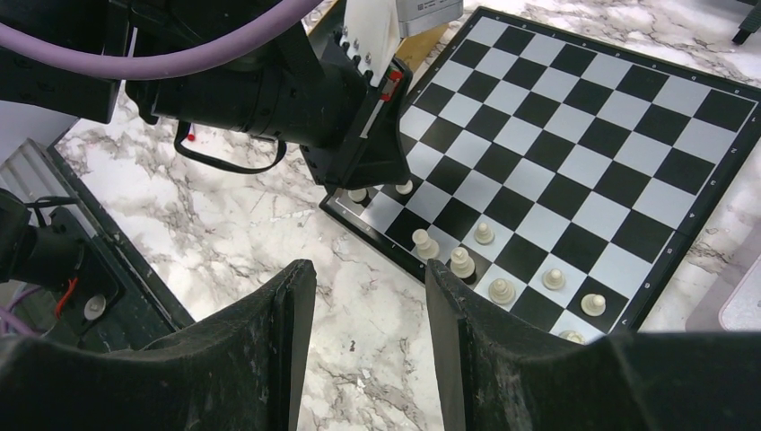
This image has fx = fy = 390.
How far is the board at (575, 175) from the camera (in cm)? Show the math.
Real span ≈ 28.0 cm
Edges: (422, 78), (688, 248)
Span in the image = √((688 − 422)² + (248 − 78)²) = 316 px
Distance = focal length × real span / span in the image = 390 × 28.0 / 316 = 34.6 cm
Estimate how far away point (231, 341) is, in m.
0.07
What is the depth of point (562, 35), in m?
0.38
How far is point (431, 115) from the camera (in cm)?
39.1
